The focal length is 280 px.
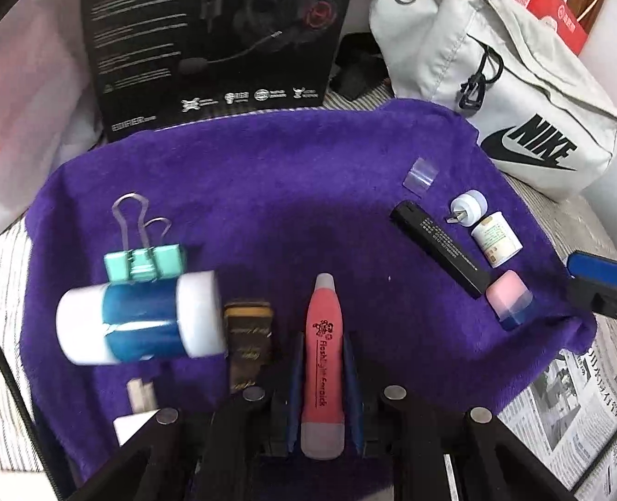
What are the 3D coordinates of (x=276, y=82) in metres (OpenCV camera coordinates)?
(-0.030, -0.149, 0.218)

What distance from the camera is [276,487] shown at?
0.087 metres

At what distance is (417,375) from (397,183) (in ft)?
0.451

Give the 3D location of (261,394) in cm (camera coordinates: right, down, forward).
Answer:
(-1.5, 4.3, 7.7)

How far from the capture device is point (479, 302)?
0.519 ft

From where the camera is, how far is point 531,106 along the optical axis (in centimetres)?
18.1

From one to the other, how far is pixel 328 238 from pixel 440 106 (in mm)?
172

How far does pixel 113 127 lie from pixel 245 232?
6.43 inches

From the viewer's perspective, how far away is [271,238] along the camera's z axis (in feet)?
0.521

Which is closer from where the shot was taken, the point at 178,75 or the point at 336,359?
the point at 336,359

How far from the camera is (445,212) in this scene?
195 millimetres

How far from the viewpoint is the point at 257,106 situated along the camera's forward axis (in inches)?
9.16

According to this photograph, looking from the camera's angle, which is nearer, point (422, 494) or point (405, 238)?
point (422, 494)

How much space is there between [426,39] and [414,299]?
0.756ft

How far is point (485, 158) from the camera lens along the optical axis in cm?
20.3

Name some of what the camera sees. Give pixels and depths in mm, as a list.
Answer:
- pink pen [323, 348]: 113 mm
- purple towel [280, 204]: 173 mm

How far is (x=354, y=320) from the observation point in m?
0.140

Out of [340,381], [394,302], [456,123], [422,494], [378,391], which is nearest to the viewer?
[422,494]
